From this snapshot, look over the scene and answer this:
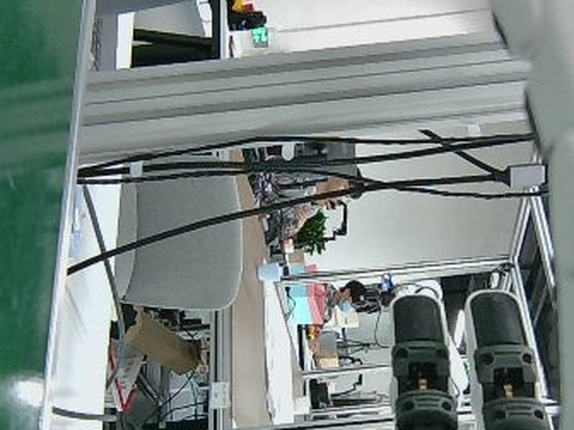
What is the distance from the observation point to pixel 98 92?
571 mm

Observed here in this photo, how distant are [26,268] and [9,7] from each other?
9.8 cm

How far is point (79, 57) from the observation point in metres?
0.394

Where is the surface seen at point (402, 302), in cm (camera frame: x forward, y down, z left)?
(25.2, 2.8, -3.7)

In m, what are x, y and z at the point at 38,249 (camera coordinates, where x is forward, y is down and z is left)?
(0.310, 0.014, 0.094)

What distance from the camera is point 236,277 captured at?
1788 millimetres

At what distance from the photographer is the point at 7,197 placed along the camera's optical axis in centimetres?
28.6

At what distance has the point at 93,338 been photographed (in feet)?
4.002

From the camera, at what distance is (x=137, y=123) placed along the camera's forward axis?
0.560 meters

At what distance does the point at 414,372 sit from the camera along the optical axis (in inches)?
9.23

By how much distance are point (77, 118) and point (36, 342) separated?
0.411 feet

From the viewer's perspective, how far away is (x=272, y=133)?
21.76 inches

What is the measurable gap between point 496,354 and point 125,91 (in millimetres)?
407

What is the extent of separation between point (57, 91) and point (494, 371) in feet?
0.741

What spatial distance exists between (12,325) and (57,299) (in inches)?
1.71

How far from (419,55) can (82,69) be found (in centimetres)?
24.6

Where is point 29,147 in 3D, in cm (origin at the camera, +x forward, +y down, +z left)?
(31.3, -2.5, 9.7)

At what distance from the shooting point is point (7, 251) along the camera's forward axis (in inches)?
11.05

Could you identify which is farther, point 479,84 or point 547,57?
point 479,84
